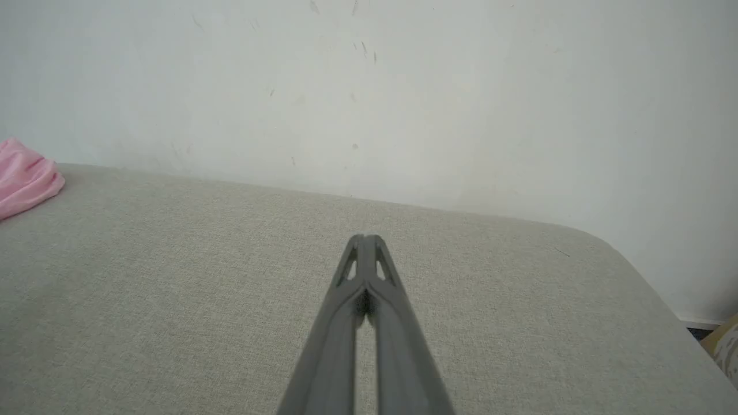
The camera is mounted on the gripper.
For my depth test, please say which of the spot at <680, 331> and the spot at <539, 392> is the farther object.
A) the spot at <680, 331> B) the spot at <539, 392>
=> A
